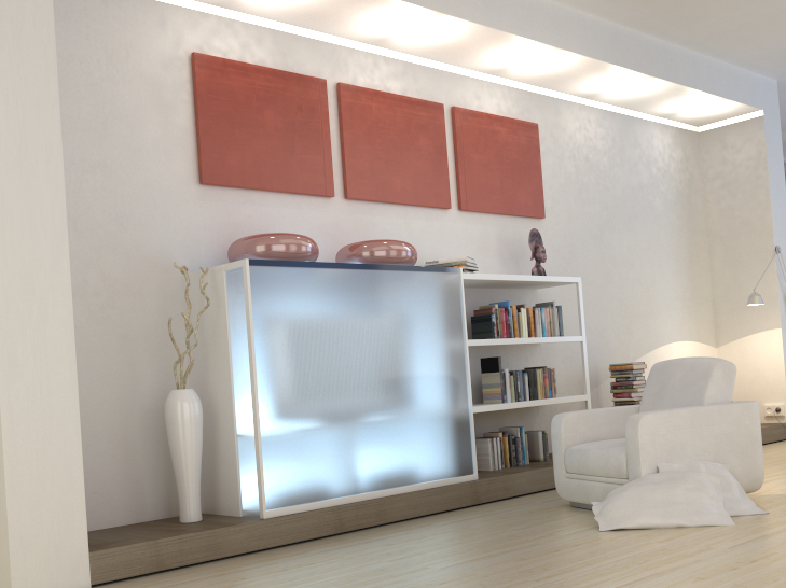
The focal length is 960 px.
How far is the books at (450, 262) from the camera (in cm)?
685.6
